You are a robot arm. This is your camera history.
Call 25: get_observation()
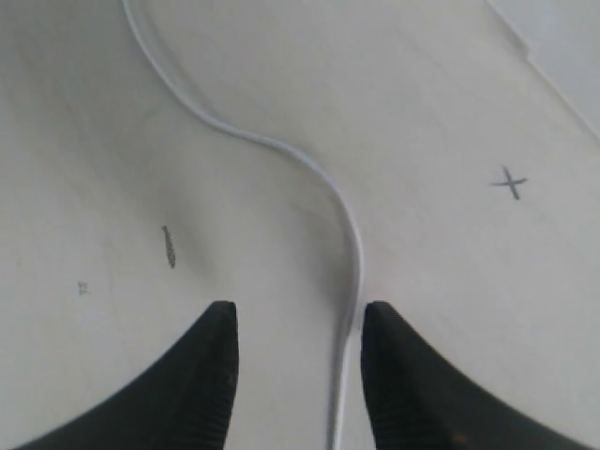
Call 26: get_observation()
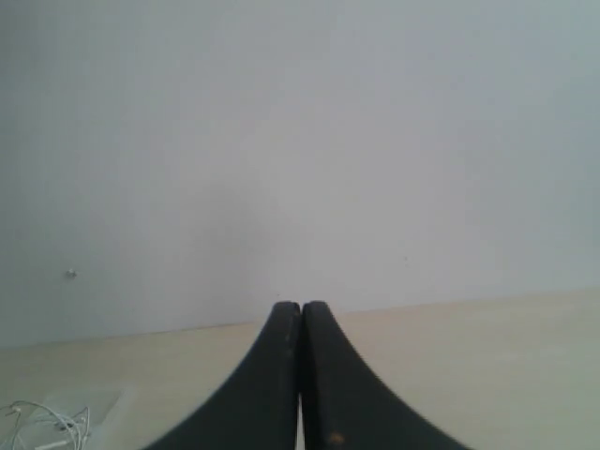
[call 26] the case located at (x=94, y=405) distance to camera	594 mm
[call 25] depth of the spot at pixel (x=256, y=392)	139 mm
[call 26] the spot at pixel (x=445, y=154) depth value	672 mm
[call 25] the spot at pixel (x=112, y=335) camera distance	150 mm
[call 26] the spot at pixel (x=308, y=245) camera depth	718 mm
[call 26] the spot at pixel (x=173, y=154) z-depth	705 mm
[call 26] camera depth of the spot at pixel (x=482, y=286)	712 mm
